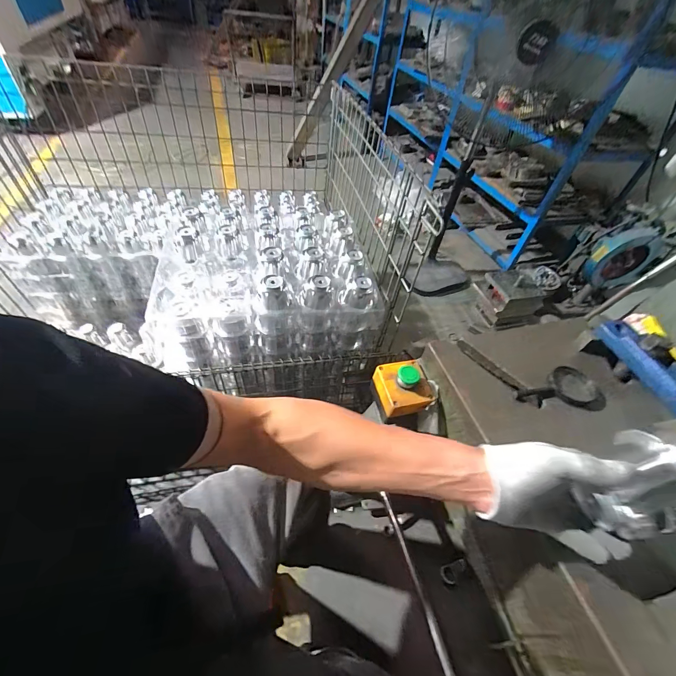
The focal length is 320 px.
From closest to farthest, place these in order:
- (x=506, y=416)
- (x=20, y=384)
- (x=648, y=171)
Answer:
(x=20, y=384) → (x=506, y=416) → (x=648, y=171)

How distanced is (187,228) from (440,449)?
0.796 metres

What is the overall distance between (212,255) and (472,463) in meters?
0.794

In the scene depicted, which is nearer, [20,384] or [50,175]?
[20,384]

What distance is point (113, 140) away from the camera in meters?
1.210

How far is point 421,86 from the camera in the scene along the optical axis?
227.2cm

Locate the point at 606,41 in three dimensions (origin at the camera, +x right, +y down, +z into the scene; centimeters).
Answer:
(91.8, -101.4, 110.0)

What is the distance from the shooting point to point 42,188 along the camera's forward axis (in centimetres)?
119.0

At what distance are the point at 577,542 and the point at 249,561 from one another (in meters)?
0.416

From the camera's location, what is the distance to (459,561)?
3.084 feet

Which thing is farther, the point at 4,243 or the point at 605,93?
the point at 605,93

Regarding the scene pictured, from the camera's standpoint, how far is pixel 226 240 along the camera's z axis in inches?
33.33

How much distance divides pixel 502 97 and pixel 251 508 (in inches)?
78.13

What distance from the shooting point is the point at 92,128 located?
1202 millimetres

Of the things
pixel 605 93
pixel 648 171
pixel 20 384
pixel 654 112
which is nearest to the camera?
pixel 20 384

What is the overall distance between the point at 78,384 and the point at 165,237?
1019mm

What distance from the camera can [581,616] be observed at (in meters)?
0.307

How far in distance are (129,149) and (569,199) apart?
200.0 centimetres

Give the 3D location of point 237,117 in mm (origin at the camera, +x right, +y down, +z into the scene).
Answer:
(-373, -819, 1199)

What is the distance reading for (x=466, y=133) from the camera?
1.922m

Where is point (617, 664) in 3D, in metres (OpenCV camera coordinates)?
(0.244, 0.285, 0.281)

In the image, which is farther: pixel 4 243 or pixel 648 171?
pixel 648 171

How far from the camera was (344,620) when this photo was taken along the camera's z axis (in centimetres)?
86.0
